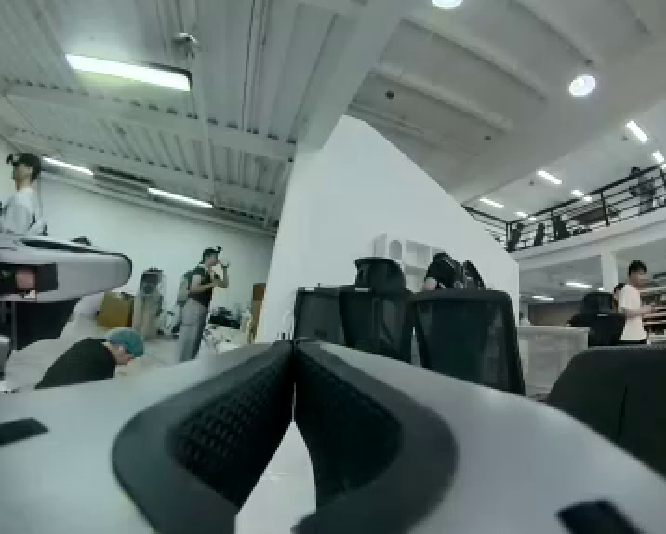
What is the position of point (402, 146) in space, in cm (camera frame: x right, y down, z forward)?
(177.5, -288.1, 636.8)

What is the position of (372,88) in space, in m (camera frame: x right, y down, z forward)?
(0.971, -3.811, 5.274)

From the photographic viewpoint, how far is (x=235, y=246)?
508.9 centimetres

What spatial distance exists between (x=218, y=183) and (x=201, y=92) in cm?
232.2

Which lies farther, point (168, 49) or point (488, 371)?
point (168, 49)

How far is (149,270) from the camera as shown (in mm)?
4379

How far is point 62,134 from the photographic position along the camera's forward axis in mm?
3067

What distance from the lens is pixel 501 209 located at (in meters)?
6.734

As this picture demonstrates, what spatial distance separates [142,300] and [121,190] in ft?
7.102

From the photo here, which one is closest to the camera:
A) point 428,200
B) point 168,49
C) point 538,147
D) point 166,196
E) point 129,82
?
point 168,49

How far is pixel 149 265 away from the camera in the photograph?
452.5 cm

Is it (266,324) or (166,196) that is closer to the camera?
(266,324)

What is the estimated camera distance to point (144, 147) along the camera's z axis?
3392 mm

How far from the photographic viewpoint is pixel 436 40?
4.014 meters

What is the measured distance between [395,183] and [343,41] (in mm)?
2440

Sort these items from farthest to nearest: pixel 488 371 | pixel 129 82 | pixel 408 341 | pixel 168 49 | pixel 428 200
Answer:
pixel 428 200 > pixel 129 82 > pixel 168 49 > pixel 408 341 > pixel 488 371

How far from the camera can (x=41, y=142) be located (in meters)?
3.109

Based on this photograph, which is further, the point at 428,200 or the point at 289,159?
the point at 428,200

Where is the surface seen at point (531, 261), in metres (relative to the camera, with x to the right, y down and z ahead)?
(4.366, 0.052, 5.699)

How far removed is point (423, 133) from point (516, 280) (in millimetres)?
4267

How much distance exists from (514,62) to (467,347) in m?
6.167

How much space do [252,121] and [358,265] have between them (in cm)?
205.6

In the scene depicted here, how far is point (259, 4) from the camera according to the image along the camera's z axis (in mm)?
1231
